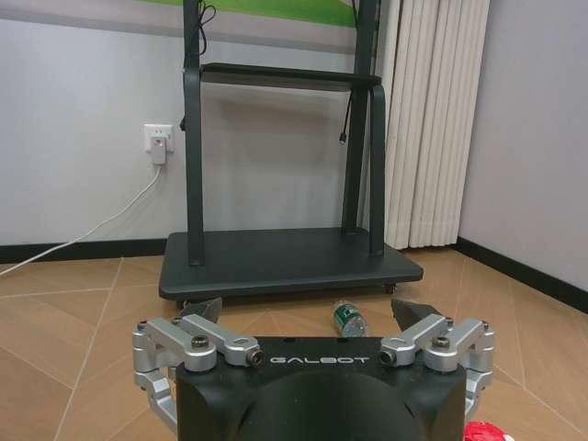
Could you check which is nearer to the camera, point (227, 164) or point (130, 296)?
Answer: point (130, 296)
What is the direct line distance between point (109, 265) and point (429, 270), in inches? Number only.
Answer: 40.7
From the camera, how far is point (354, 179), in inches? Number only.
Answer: 47.5
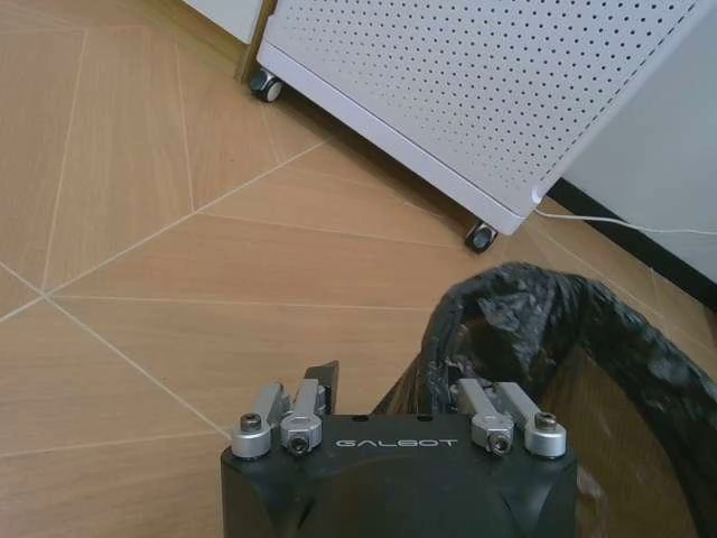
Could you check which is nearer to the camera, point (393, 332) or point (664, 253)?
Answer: point (393, 332)
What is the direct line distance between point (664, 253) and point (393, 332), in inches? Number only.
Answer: 36.6
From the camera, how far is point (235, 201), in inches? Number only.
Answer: 23.6
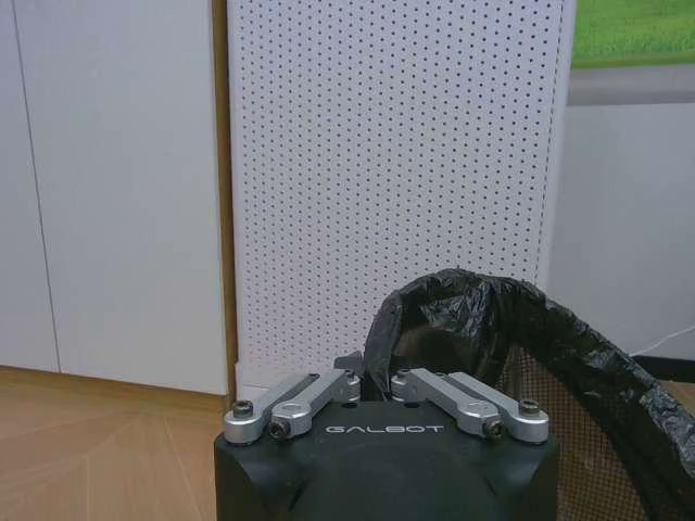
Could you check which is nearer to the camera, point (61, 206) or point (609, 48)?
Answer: point (61, 206)
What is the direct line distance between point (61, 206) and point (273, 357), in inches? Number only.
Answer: 20.5
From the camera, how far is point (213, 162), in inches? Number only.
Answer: 29.8
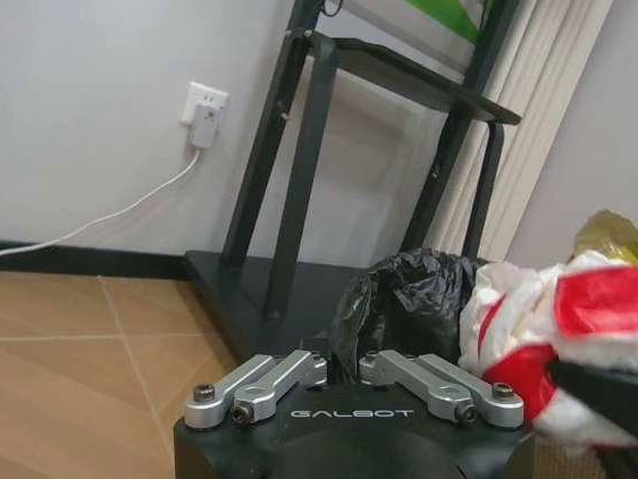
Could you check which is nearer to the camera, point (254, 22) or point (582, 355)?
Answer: point (582, 355)
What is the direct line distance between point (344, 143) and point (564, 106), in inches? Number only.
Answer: 28.8
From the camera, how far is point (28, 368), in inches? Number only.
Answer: 24.0
